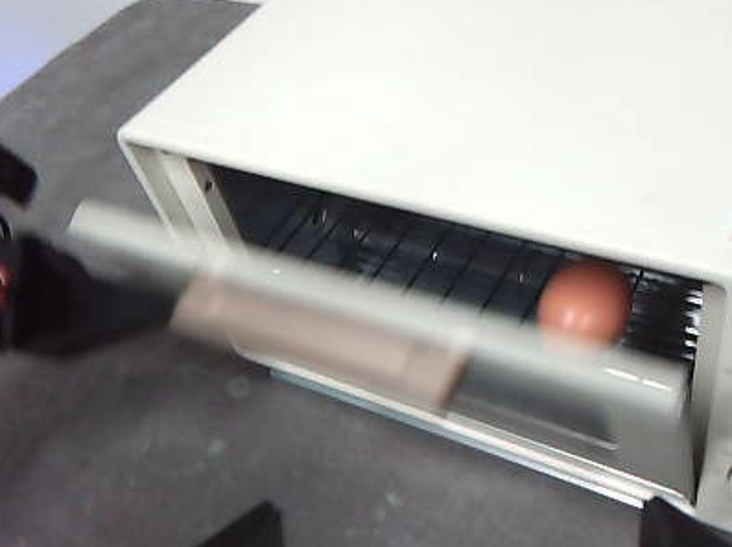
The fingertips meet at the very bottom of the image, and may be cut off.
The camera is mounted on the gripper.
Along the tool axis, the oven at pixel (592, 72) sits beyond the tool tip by 29.0cm.
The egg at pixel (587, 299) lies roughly 29.7cm from the fingertips.
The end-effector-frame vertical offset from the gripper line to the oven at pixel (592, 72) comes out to 4.3cm up.
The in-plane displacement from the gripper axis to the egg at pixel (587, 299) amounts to 6.3cm right and 6.4cm down.
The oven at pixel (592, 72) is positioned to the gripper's right.
